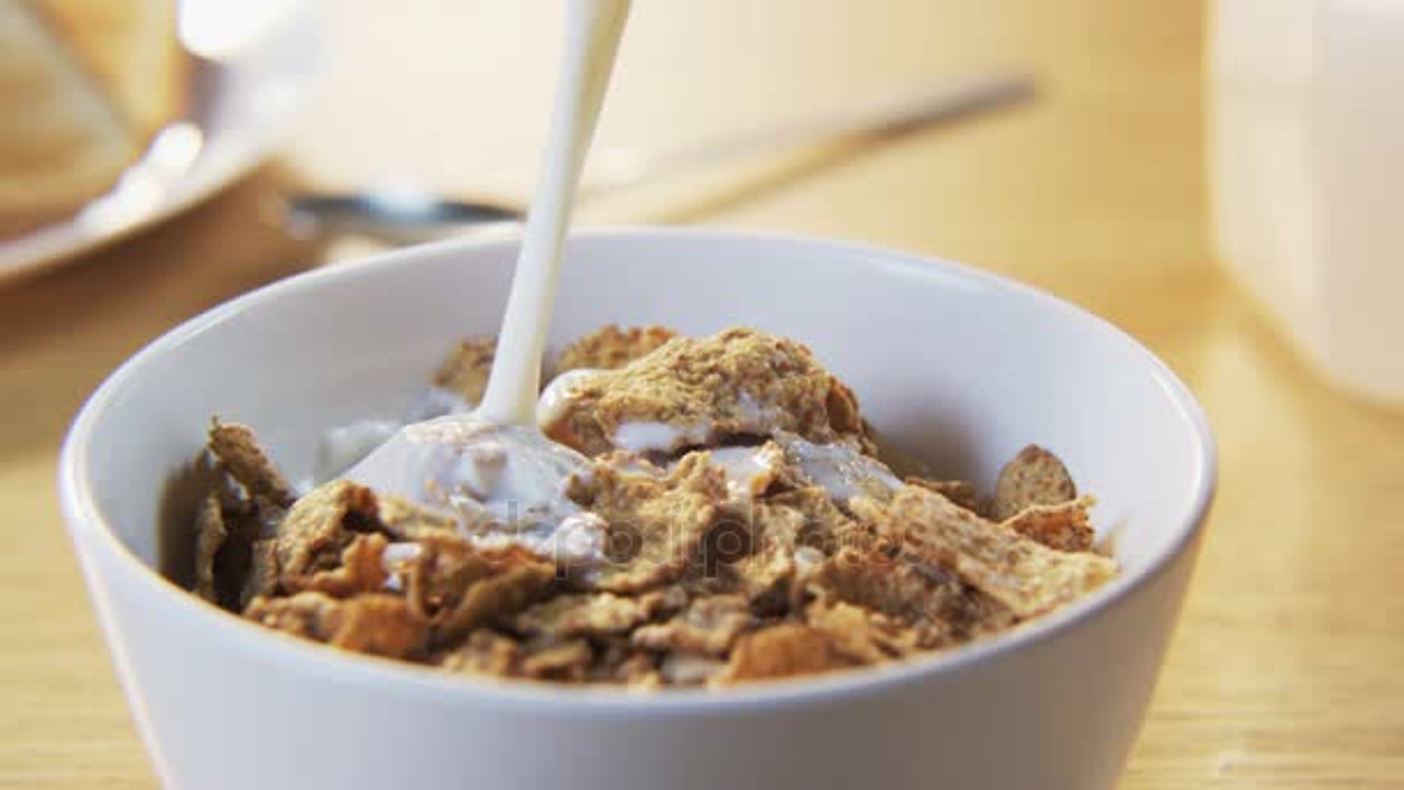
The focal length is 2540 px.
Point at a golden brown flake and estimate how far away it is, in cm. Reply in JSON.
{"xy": [712, 393], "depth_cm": 33.1}
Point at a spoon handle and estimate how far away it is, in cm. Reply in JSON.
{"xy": [816, 128], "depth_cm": 57.9}
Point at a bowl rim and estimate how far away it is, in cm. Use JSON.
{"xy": [603, 698], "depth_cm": 25.2}
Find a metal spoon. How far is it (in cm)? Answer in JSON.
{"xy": [797, 135], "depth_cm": 57.5}
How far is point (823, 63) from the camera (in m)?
0.656
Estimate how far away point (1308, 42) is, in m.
0.443
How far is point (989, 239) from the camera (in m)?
0.525
